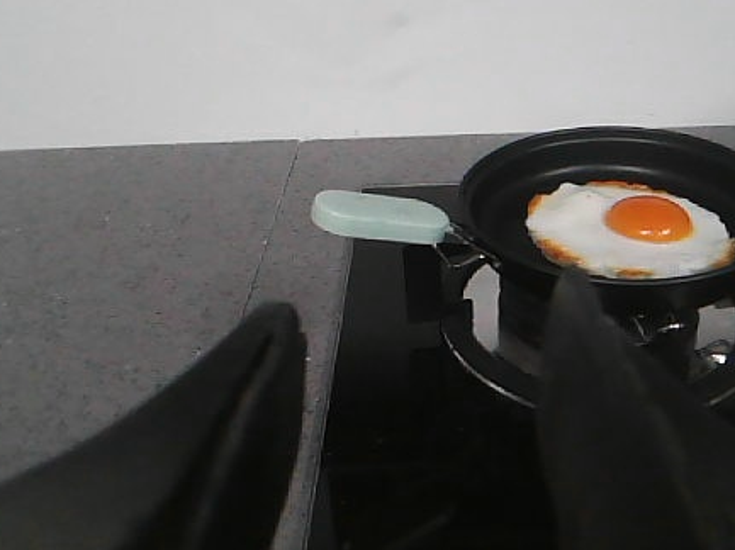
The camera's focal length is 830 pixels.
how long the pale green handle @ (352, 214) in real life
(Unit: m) 0.064 m.
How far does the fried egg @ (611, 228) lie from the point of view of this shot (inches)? 16.9 in.
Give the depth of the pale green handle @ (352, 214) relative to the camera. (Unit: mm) 367 mm.
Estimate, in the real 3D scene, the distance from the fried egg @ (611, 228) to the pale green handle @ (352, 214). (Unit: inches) 5.6 in.
